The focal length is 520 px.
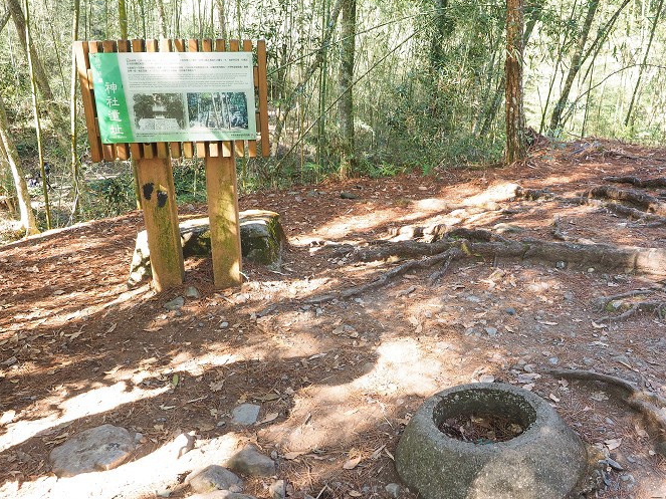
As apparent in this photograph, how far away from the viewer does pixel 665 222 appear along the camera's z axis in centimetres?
583

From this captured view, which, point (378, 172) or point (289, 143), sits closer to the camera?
point (378, 172)

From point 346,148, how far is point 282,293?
496 centimetres

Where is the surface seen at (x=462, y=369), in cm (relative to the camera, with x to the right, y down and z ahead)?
(92, 86, 364)

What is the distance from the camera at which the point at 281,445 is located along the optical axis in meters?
3.13

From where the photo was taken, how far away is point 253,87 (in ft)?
14.2

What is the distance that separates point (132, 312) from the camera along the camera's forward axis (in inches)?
185

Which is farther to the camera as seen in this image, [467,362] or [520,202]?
[520,202]

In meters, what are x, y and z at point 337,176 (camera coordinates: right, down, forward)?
(0.08, -1.30, 9.20)

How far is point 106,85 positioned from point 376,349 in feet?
9.81

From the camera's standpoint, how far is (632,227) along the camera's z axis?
5.83 m

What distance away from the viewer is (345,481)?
2.82 meters

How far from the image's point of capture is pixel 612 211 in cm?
645

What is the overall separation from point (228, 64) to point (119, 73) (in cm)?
86

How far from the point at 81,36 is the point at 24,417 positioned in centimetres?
1757

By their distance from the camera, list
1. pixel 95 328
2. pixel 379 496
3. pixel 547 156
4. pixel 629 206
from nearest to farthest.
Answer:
pixel 379 496
pixel 95 328
pixel 629 206
pixel 547 156

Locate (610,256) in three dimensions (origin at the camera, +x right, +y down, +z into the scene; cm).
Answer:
(263, 7, 484)

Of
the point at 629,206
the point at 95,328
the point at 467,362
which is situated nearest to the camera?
the point at 467,362

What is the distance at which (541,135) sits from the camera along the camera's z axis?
10.5 m

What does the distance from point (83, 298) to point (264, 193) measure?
387 centimetres

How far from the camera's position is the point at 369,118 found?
1165 centimetres

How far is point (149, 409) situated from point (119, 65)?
8.71ft
